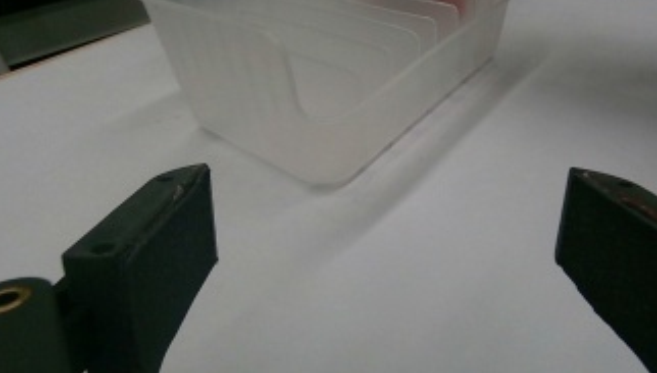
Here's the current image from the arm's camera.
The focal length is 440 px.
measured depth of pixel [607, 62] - 0.334 metres
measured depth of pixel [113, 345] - 0.069 metres
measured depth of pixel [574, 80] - 0.317 metres
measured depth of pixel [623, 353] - 0.168 metres
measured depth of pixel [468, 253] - 0.208 metres
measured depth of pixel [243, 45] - 0.207 metres
